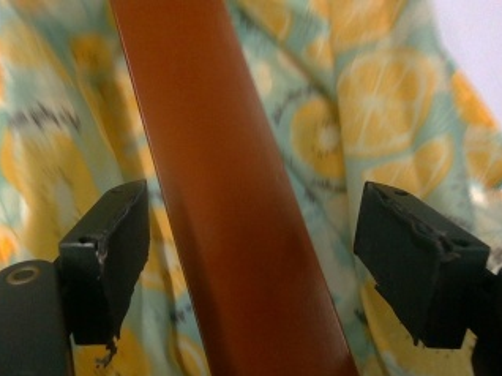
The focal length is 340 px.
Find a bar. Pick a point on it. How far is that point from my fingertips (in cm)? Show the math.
Where the fingertips would meet: pixel (245, 215), depth ≈ 11.2 cm
Bar: pixel (232, 221), depth ≈ 12.5 cm
Ahead = object depth − fingertip depth = 12.5 − 11.2 = 1.3 cm
Right of the fingertips ≈ -0.4 cm
Down from the fingertips ≈ 0.3 cm
Distance = √(ahead² + right² + down²) = √(1.3² + (-0.4)² + 0.3²) = 1.4 cm
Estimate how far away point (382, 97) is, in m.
0.145
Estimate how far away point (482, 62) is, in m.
0.236
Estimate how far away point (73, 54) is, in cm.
16.1
